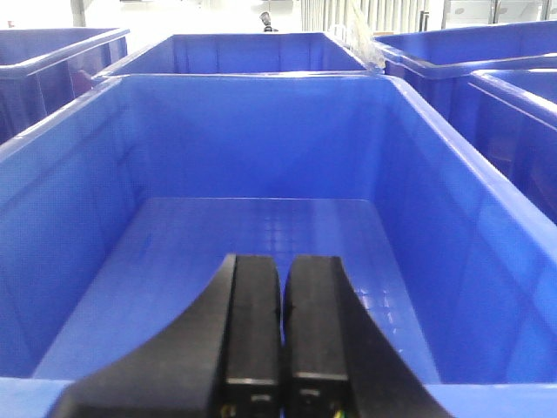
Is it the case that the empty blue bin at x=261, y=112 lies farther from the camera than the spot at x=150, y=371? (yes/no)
Yes
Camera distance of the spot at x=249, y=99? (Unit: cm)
Around 50.2cm.
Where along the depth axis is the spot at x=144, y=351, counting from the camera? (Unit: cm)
7.4cm or so.
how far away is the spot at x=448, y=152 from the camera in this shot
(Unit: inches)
The camera is 11.9in from the spot at x=448, y=152.
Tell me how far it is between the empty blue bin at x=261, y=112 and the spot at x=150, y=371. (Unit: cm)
About 45.8cm.
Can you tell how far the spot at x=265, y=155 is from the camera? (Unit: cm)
The spot at x=265, y=155 sits about 53.3cm away.
